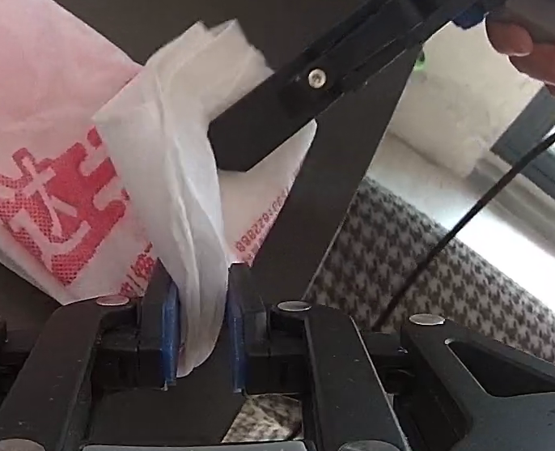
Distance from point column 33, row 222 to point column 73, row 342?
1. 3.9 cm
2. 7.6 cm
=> 2
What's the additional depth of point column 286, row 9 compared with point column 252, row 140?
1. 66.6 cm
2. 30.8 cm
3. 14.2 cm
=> 3
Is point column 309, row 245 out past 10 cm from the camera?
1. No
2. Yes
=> 2
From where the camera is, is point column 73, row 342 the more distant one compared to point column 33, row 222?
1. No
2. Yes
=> 1
